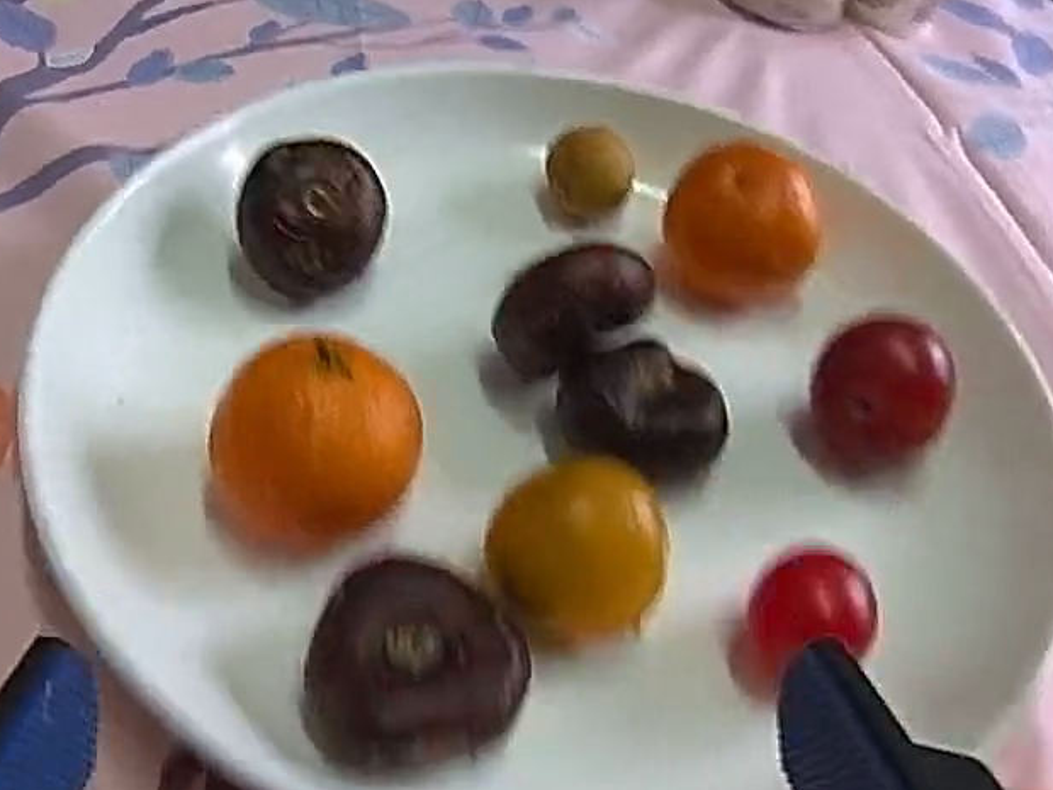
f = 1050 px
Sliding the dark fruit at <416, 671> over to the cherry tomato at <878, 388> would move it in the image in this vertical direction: up.
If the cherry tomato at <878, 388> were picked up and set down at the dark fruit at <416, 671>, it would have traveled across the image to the left.
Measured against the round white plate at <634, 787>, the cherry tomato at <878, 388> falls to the right in the image.
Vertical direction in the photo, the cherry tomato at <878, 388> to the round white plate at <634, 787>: down.
